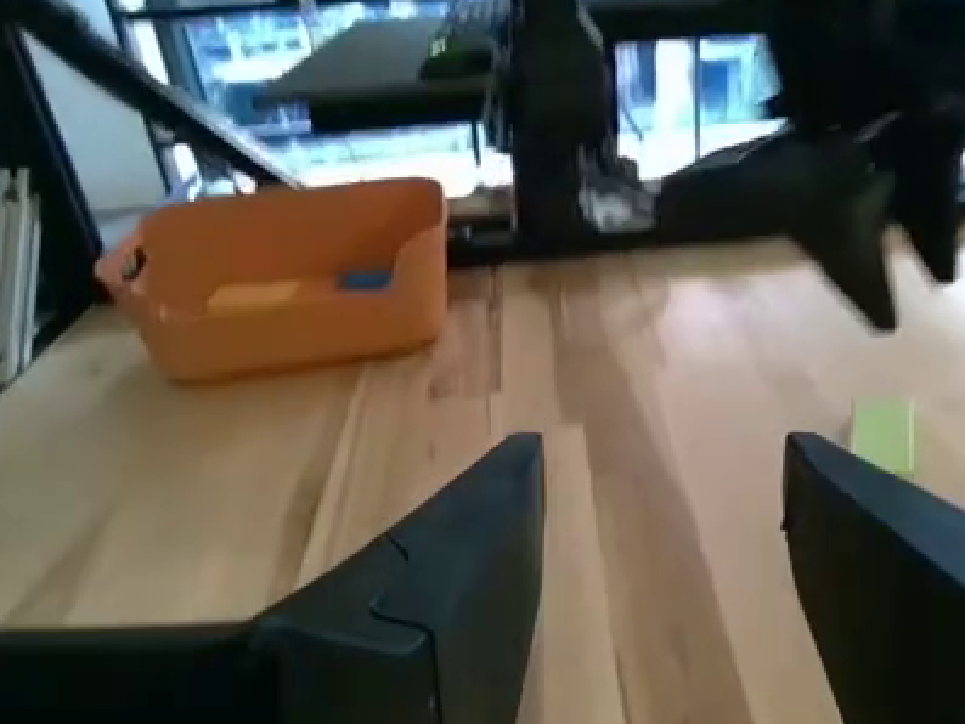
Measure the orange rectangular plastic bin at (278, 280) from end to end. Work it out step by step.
Actual size ≈ 18.7 cm
Edge pixels: (118, 301), (446, 260)
Apparent size = √((446 − 118)² + (301 − 260)²) = 331 px
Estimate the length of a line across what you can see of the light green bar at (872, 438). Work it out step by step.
Actual size ≈ 2.9 cm
Edge pixels: (849, 438), (912, 438)
Apparent size = 912 − 849 = 63 px
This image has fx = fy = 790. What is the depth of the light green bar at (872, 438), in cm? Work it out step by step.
Distance from the camera = focal length × actual size ÷ apparent size = 790 × 2.9 ÷ 63 = 36.4 cm
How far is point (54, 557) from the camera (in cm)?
35.7
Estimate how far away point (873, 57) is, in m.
0.275
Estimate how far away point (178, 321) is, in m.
0.453
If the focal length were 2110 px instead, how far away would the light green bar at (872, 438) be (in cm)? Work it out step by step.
Distance from the camera = focal length × actual size ÷ apparent size = 2110 × 2.9 ÷ 63 = 97.1 cm
